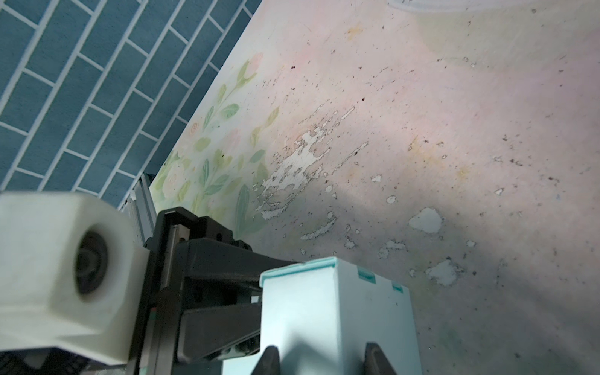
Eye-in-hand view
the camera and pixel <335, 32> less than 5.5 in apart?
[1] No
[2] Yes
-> 1
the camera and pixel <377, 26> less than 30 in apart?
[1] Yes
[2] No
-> 1
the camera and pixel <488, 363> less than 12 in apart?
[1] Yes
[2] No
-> 1
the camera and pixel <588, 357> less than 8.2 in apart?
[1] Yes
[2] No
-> 1
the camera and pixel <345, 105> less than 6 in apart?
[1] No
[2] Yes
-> 1
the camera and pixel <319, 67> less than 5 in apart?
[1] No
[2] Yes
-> 1
